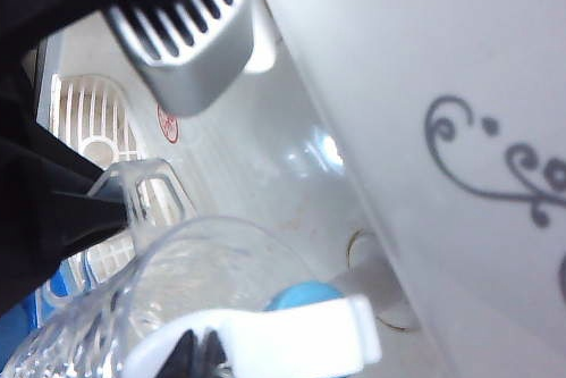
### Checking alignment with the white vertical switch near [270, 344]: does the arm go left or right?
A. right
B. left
A. right

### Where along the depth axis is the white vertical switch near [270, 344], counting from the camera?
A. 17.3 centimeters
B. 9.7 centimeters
B. 9.7 centimeters

